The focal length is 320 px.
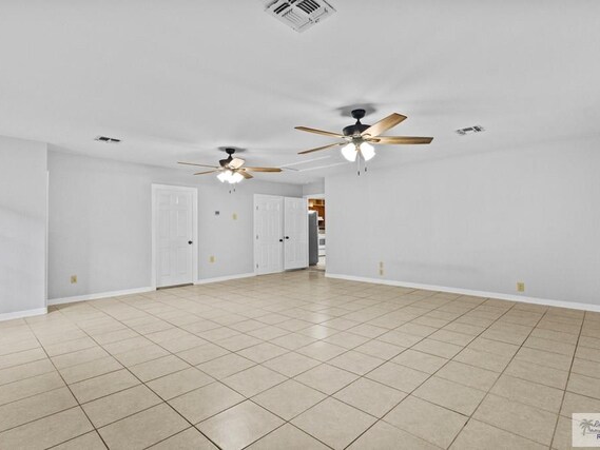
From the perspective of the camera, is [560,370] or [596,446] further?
[560,370]

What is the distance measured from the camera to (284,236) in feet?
28.4

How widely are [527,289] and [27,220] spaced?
24.1ft

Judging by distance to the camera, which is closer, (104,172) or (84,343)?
(84,343)

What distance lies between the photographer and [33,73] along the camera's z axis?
2.70m

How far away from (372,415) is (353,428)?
0.19 m

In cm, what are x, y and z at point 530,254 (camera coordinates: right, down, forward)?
(355, 45, 479)

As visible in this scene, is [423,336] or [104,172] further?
[104,172]

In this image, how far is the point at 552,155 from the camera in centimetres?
458

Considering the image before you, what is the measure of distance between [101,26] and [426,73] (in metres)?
2.33

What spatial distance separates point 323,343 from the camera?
3327mm

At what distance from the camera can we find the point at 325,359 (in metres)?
2.91

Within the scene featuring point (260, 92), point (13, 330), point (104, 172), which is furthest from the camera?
point (104, 172)

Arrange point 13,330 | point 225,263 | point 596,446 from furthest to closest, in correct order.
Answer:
point 225,263 → point 13,330 → point 596,446

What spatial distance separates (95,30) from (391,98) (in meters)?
2.39

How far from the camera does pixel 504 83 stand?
2771mm

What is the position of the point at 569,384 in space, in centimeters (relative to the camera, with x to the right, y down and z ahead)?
(205, 121, 235)

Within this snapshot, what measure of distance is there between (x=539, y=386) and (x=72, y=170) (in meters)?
6.70

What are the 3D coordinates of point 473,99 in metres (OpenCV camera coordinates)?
(1.73, -1.24, 3.11)

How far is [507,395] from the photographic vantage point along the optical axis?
222 cm

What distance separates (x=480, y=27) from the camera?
1996 mm

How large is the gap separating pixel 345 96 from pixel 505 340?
9.78 feet

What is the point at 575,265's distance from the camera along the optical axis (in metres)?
4.43
